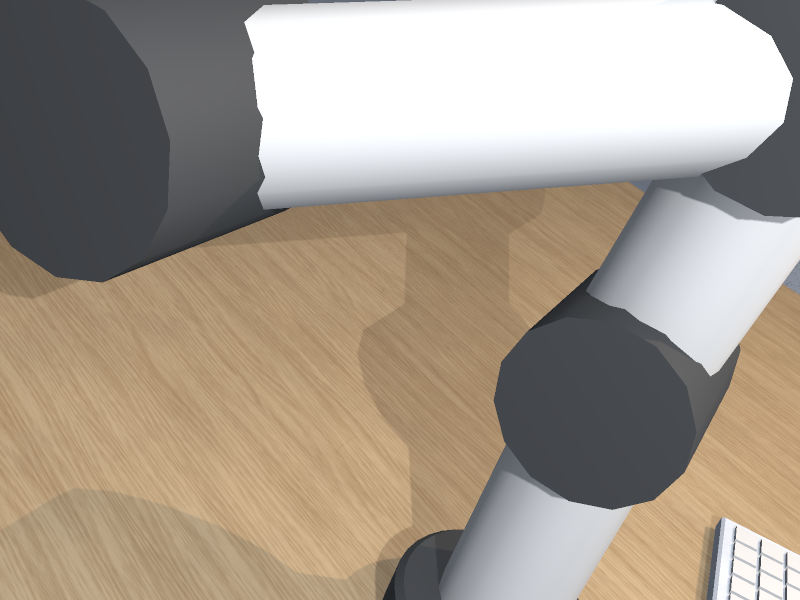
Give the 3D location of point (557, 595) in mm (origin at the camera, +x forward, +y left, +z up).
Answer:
(476, -78, -146)

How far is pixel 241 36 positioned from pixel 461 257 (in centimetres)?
66.9

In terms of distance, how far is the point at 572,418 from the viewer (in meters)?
0.412

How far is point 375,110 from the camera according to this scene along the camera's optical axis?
0.990 ft

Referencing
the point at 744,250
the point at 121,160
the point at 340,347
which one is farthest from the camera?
the point at 340,347

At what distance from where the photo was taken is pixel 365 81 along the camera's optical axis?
0.986 feet

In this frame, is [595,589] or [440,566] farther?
[595,589]

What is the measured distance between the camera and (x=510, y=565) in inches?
18.51

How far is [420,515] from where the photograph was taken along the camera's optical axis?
2.023 ft

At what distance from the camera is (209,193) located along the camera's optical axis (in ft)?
0.927

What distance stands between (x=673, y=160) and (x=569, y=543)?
202 millimetres

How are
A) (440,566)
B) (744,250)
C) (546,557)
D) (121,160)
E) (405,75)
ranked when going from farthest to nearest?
(440,566) > (546,557) > (744,250) > (405,75) > (121,160)

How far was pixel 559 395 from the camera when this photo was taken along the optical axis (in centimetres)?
41.2

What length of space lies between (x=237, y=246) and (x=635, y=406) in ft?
1.644

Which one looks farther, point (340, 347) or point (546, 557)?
point (340, 347)

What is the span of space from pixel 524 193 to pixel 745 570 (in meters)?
0.602

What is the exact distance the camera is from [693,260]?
1.251 feet

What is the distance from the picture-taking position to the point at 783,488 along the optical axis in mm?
785

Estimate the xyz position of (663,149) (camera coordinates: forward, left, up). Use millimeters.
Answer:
(334, -91, 52)

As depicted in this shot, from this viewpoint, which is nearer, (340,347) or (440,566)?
(440,566)

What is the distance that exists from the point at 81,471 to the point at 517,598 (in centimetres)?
25.8

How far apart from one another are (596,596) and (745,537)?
0.142 metres

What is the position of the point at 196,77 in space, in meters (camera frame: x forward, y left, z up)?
(0.272, 0.057, 0.063)
